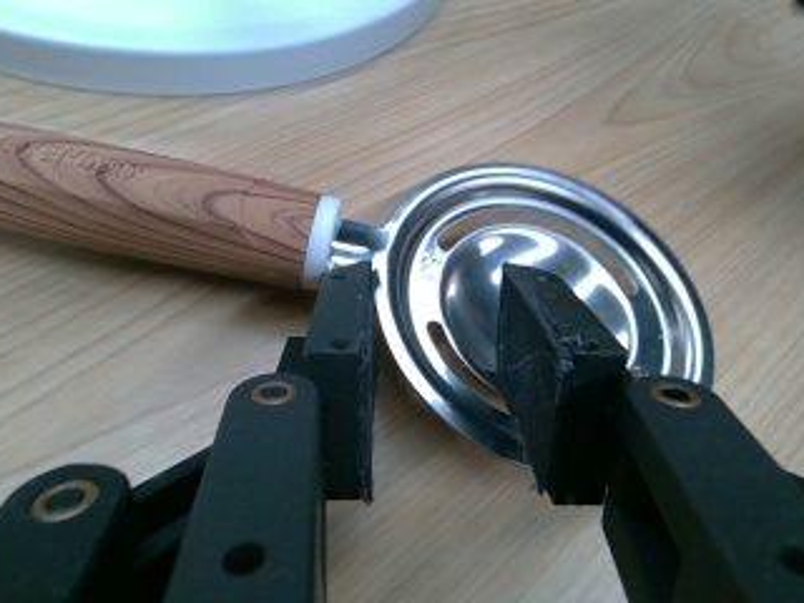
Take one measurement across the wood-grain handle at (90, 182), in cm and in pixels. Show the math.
Actual span ≈ 1.9 cm
Endpoints: (78, 243), (99, 145)
Span in pixels = sqrt((99 - 78)^2 + (243 - 145)^2) = 100 px
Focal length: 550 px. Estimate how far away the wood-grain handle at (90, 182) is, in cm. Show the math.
Depth = focal length * actual span / span in pixels = 550 * 1.9 / 100 = 10.4 cm
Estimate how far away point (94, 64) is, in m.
0.127
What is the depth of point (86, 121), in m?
0.127
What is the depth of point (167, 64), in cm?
12.9
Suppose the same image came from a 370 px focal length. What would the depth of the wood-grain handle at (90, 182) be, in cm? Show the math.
Depth = focal length * actual span / span in pixels = 370 * 1.9 / 100 = 7.0 cm
